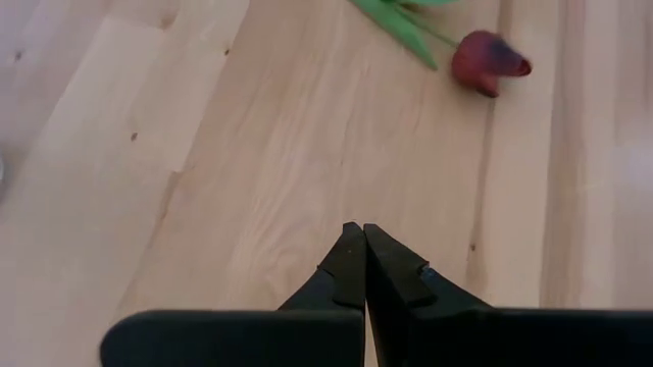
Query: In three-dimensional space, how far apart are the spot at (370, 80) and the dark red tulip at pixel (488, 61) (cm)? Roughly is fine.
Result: ~8 centimetres
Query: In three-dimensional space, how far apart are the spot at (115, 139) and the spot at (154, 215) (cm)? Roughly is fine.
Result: ~6 centimetres
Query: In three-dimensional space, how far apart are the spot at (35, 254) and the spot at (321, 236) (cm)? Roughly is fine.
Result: ~17 centimetres
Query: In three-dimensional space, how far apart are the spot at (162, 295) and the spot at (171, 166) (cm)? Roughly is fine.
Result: ~8 centimetres
